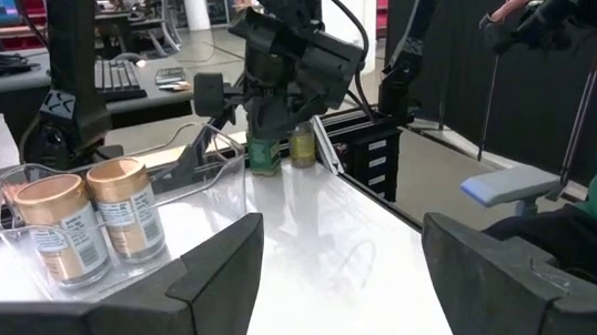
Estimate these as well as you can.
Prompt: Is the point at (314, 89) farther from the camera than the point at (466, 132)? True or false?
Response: false

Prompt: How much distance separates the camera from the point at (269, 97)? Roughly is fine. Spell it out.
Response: forty-six centimetres

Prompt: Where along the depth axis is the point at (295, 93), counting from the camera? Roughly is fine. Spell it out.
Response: forty-seven centimetres

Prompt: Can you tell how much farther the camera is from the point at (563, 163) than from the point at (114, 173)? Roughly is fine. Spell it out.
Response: one hundred sixty-five centimetres

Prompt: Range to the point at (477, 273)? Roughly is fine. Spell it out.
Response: eight centimetres

